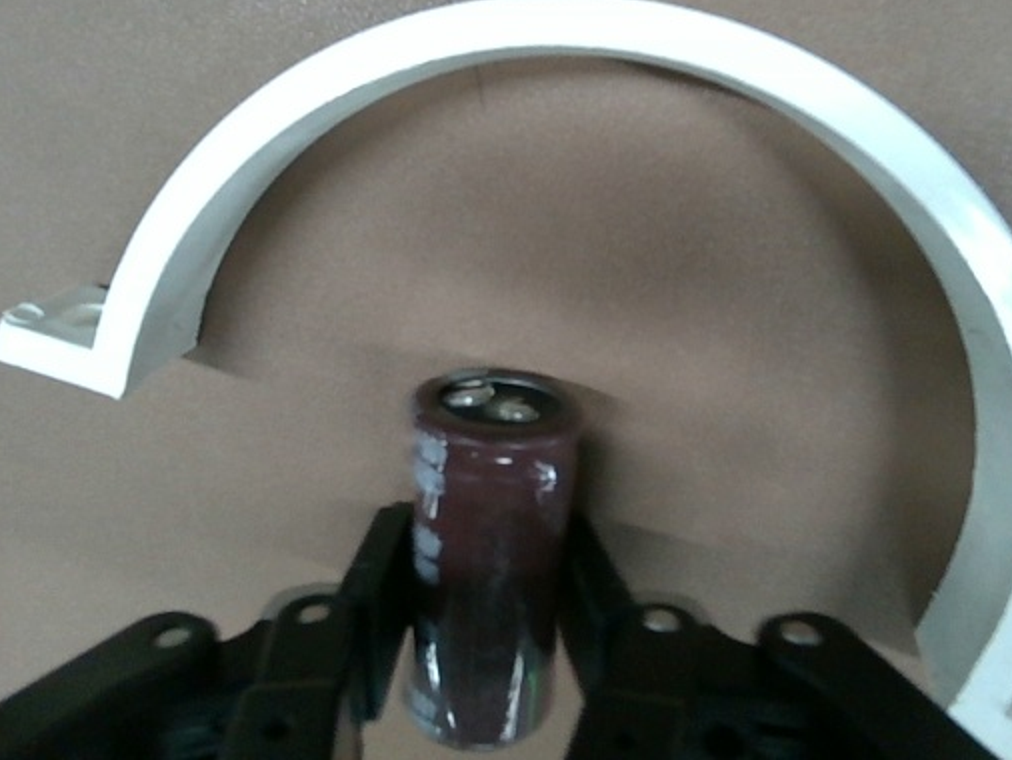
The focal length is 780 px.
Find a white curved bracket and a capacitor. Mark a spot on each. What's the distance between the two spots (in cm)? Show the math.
White curved bracket: pixel (101, 341), depth ≈ 12.8 cm
Capacitor: pixel (497, 431), depth ≈ 12.5 cm
Offset across the image ≈ 6.8 cm
Depth offset = 12.8 - 12.5 = 0.3 cm
Distance = √(offset across the image² + depth offset²) = √(6.8² + 0.3²) = 6.8 cm
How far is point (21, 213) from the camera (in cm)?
15.1
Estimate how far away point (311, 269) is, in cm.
14.5
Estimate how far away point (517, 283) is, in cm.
14.1
